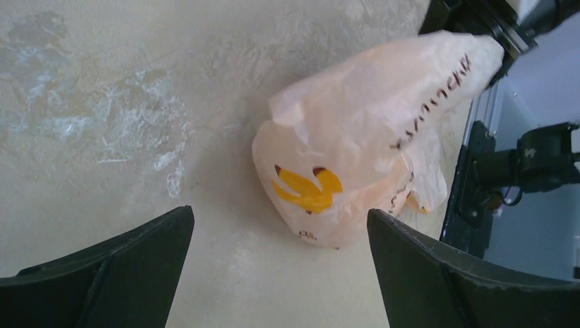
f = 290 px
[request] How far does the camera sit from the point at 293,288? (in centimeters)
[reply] 30.5 centimeters.
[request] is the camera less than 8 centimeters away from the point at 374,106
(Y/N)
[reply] N.
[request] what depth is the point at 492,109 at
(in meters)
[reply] 0.599 meters.
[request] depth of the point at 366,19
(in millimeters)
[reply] 432 millimeters.
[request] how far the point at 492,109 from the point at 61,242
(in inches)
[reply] 28.2 inches.
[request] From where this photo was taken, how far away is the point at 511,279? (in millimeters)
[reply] 64 millimeters.
